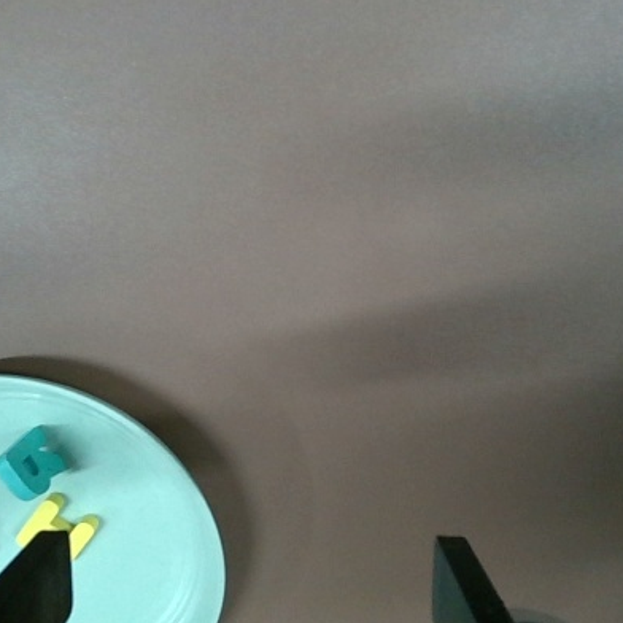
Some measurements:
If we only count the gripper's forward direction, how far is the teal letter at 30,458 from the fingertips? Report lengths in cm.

11.5 cm

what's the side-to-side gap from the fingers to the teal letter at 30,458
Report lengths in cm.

left 10.9 cm

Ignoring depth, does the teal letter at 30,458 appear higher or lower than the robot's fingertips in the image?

higher

